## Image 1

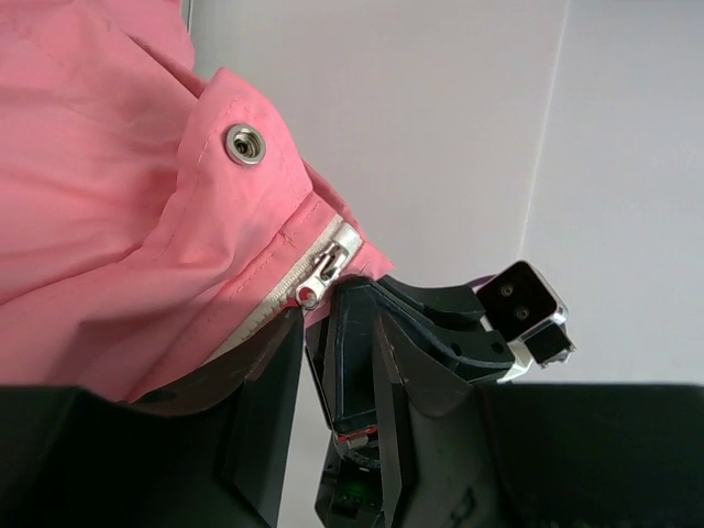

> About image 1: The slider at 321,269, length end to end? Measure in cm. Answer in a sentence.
I'd guess 3.0 centimetres.
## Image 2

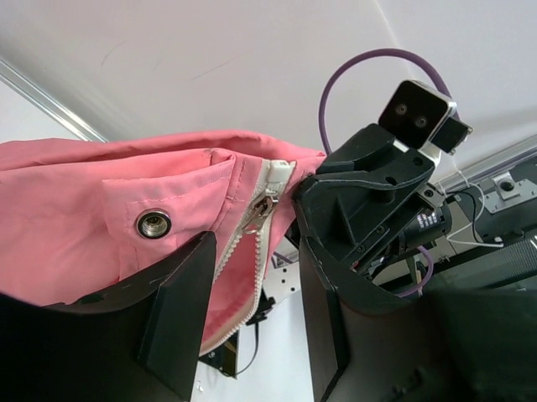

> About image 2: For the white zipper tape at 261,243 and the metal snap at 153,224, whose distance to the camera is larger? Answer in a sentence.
That's the white zipper tape.
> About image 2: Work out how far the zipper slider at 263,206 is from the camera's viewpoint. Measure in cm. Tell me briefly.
Looks like 15.2 centimetres.
